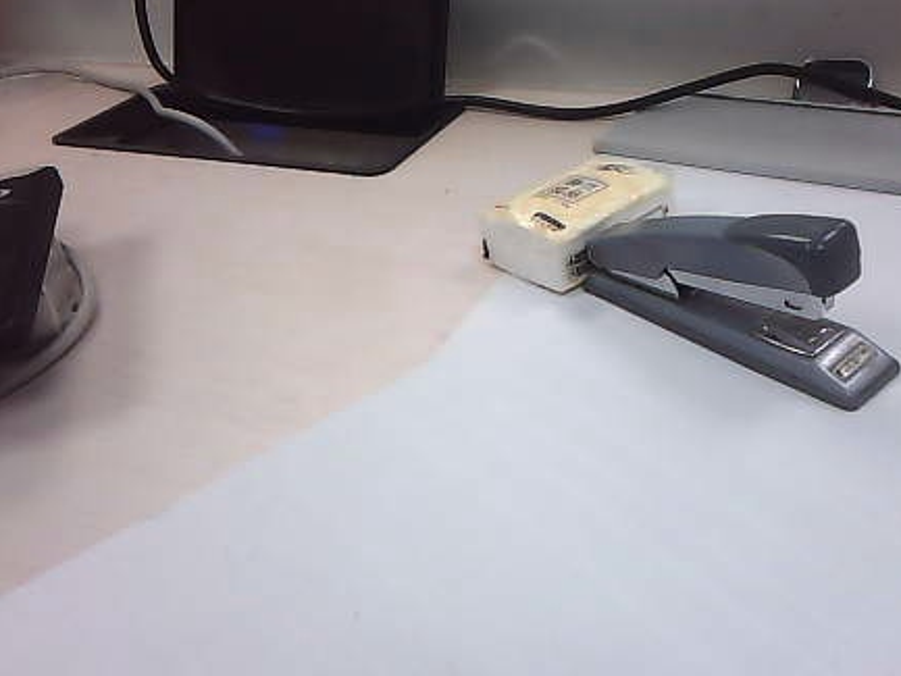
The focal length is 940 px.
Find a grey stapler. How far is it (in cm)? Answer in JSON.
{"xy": [743, 288], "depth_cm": 35.7}
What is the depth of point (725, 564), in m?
0.283
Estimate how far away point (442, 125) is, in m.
0.605
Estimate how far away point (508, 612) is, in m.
0.276
